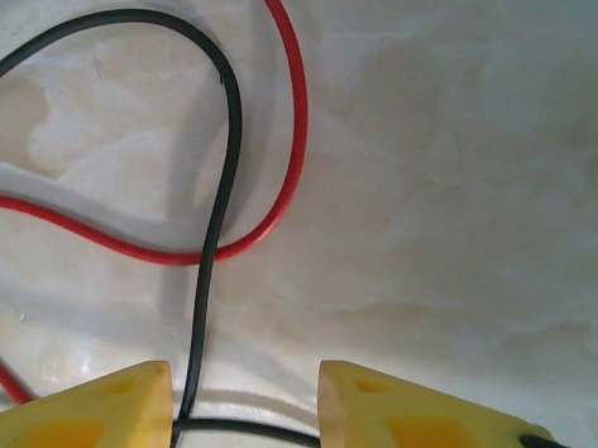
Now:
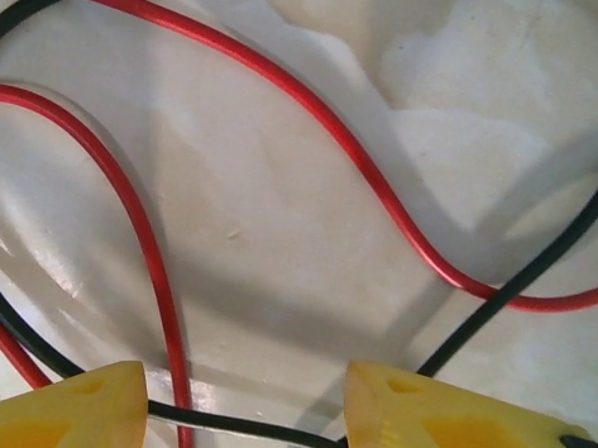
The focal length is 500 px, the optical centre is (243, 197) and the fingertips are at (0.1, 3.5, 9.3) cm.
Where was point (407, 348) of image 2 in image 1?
[183, 326]
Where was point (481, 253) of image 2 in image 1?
[184, 228]
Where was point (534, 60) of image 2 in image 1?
[115, 86]
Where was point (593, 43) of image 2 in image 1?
[145, 47]
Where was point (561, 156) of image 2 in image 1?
[188, 128]
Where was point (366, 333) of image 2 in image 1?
[150, 335]
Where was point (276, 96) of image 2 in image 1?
out of view
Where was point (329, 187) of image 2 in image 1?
[54, 251]
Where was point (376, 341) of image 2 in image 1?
[160, 336]
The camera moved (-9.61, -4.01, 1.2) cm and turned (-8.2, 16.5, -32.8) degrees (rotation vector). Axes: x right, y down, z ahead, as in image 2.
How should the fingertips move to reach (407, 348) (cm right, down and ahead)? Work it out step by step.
Match in image 1: (183, 326)
Lens distortion: small
Corrected for the turn = (183, 326) rotated by (8.2, -16.5, 32.8) degrees = (-9, 165)
Disparity in x = -9 - 407 = -416 px
Pixels from centre = -9 - 243 = -252 px
Depth = (focal length * move right - pixels from centre * move ahead) / disparity = (500 * (-9.61) - (-252) * 1.2) / (-416) = (-4805 - (-302.4)) / (-416) = -4502.6 / (-416) = 10.8 cm
Right of the camera = (x - centre x) * depth / focal length = (407 - 243) * 10.8 / 500 = 3.5 cm
Down from the camera = (y - centre y) * depth / focal length = (348 - 197) * 10.8 / 500 = 3.3 cm
From the fingertips = (right, down, depth) - fingertips = (3.5, 3.3, 10.8) - (0.1, 3.5, 9.3) = (3.4, -0.2, 1.5) cm
Between the fingers? maybe
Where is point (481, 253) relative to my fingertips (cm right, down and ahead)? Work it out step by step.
Match in image 1: (184, 228)
Lens distortion: small
Corrected for the turn = (184, 228) rotated by (8.2, -16.5, 32.8) degrees = (48, 76)
Disparity in x = 48 - 481 = -433 px
Pixels from centre = 48 - 243 = -195 px
Depth = (focal length * move right - pixels from centre * move ahead) / disparity = (500 * (-9.61) - (-195) * 1.2) / (-433) = (-4805 - (-234)) / (-433) = -4571 / (-433) = 10.6 cm
Right of the camera = (x - centre x) * depth / focal length = (481 - 243) * 10.6 / 500 = 5.0 cm
Down from the camera = (y - centre y) * depth / focal length = (253 - 197) * 10.6 / 500 = 1.2 cm
From the fingertips = (right, down, depth) - fingertips = (5.0, 1.2, 10.6) - (0.1, 3.5, 9.3) = (4.9, -2.3, 1.3) cm
Between the fingers? no
